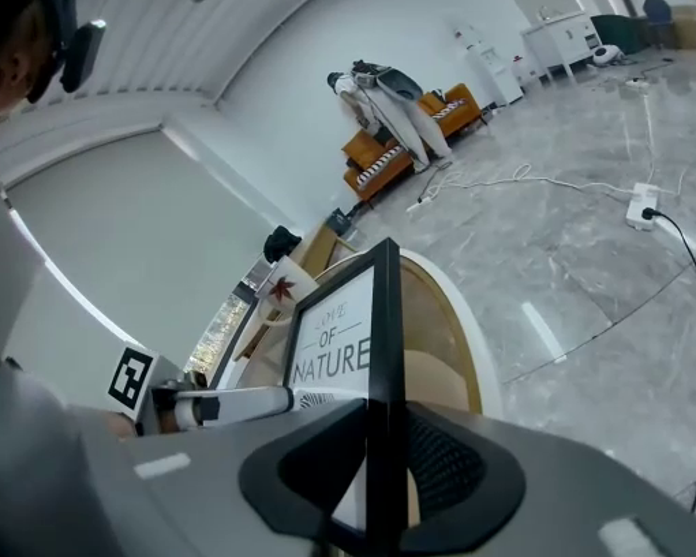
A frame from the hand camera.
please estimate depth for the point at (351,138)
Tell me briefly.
The point at (351,138) sits about 2697 millimeters away.
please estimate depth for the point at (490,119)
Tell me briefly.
The point at (490,119) sits about 1824 millimeters away.
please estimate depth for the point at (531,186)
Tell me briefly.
The point at (531,186) sits about 718 millimeters away.
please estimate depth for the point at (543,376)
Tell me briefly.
The point at (543,376) sits about 316 millimeters away.
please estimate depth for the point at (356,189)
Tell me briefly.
The point at (356,189) sits about 2450 millimeters away.
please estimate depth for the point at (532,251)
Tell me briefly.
The point at (532,251) sits about 539 millimeters away.
